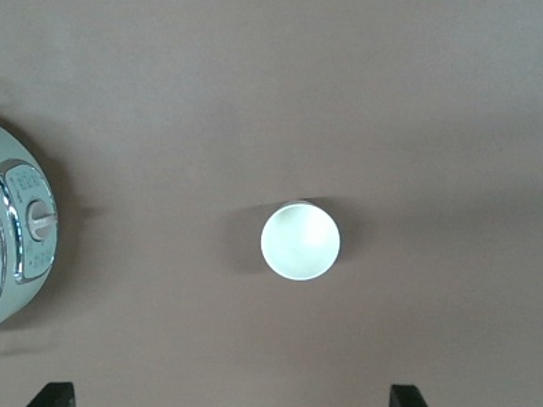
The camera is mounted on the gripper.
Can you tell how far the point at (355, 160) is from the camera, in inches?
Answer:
23.3 inches
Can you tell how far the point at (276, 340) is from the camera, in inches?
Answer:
24.8 inches
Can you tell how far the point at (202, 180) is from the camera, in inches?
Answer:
23.6 inches
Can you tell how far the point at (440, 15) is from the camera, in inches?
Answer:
22.2 inches
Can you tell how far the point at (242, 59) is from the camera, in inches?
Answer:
22.6 inches
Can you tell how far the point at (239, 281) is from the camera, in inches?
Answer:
24.3 inches
